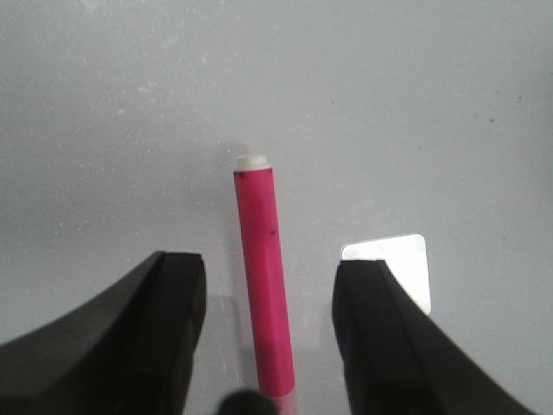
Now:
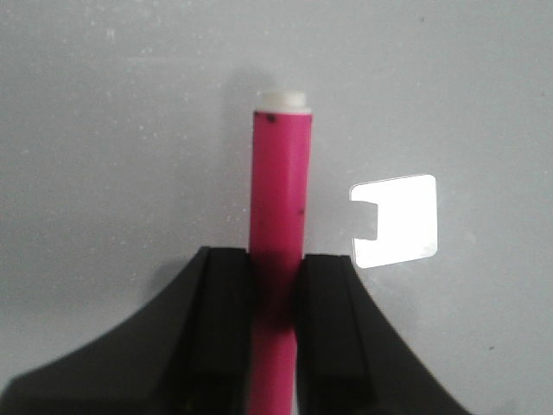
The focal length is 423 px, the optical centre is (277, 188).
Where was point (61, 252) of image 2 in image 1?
[103, 260]
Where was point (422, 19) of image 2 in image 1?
[341, 110]
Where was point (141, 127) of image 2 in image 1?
[161, 177]
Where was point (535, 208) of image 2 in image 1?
[431, 235]
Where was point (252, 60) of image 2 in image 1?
[234, 135]
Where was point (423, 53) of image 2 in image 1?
[344, 131]
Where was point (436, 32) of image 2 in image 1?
[351, 118]
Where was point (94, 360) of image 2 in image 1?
on the gripper
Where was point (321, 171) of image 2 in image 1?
[280, 207]
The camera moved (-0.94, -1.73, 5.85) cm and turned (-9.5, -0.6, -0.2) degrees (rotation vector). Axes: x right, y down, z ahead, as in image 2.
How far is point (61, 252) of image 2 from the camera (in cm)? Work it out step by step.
Match in image 1: (103, 260)
Lens distortion: small
Without the rotation = (103, 260) rotated by (9.5, 0.6, 0.2) degrees = (110, 188)
Parallax in y = 188 - 252 = -64 px
Pixels from centre = 188 - 188 = 0 px
Depth = (focal length × move down - pixels from centre × move ahead) / parallax = (423 × (-1.73) - 0 × 5.85) / (-64) = (-731.79 - 0) / (-64) = -731.79 / (-64) = 11.4 cm
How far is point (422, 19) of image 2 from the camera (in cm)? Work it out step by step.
Match in image 1: (341, 110)
Lens distortion: small
Without the rotation = (341, 110) rotated by (9.5, 0.6, 0.2) degrees = (349, 35)
Parallax in x = 349 - 422 = -73 px
Pixels from centre = 349 - 277 = 72 px
Depth = (focal length × move right - pixels from centre × move ahead) / parallax = (423 × (-0.94) - 72 × 5.85) / (-73) = (-397.62 - 421.2) / (-73) = -818.82 / (-73) = 11.2 cm
